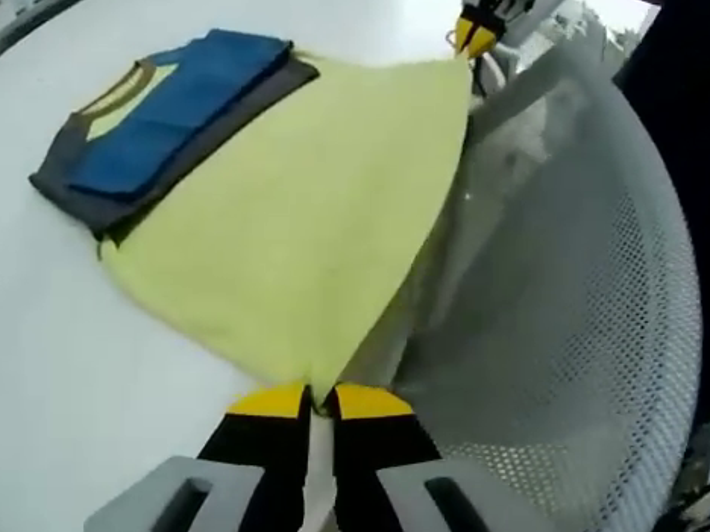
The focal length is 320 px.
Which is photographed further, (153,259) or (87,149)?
(87,149)

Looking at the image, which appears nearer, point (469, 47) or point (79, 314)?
point (79, 314)

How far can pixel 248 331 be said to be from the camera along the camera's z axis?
0.191m

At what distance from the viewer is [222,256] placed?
0.208 metres

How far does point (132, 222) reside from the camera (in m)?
0.207

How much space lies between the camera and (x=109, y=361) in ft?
0.535

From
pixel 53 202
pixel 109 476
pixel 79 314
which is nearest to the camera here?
pixel 109 476

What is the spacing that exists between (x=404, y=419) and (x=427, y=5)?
0.844 meters

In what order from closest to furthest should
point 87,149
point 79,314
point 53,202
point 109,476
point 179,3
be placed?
point 109,476 → point 79,314 → point 53,202 → point 87,149 → point 179,3

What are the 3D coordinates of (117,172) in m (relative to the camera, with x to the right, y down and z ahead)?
(-0.206, -0.079, 0.216)

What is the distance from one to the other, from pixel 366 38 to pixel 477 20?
0.675ft

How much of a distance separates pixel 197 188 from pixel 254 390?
0.528ft

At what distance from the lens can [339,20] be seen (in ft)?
1.418

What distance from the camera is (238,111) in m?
0.277

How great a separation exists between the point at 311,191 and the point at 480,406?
18.8 cm

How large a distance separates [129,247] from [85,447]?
0.155 metres

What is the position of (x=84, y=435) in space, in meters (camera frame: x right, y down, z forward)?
(-0.174, 0.121, 0.135)

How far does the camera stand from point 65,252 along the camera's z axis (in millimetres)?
184

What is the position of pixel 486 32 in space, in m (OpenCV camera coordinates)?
(0.153, -0.247, 0.262)

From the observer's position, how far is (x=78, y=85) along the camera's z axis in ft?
0.890

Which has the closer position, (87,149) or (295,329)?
(295,329)

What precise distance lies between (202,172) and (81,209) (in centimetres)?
11.4

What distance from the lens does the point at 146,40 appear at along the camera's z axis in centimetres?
33.8
